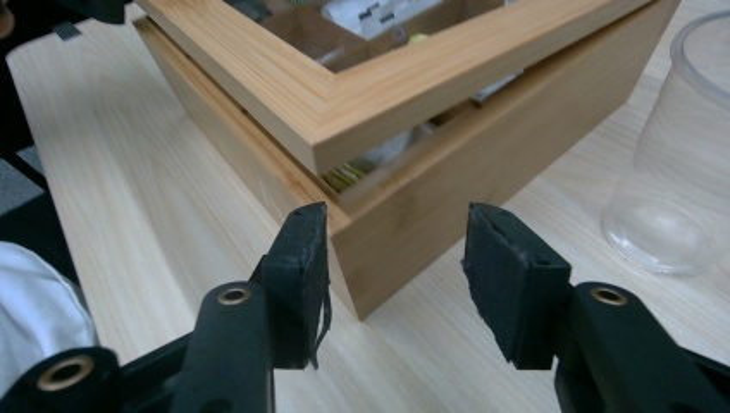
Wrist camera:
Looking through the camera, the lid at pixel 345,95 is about 12 centimetres away.
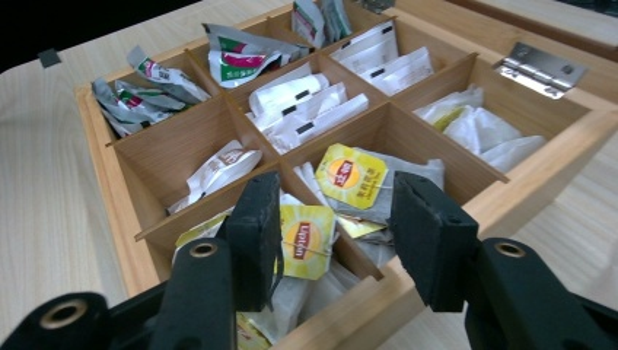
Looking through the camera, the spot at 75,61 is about 40 centimetres away.
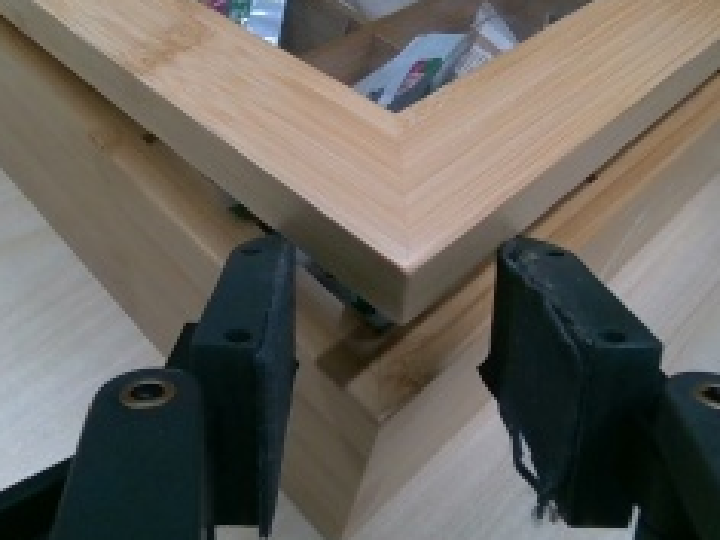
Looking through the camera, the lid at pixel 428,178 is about 9 centimetres away.
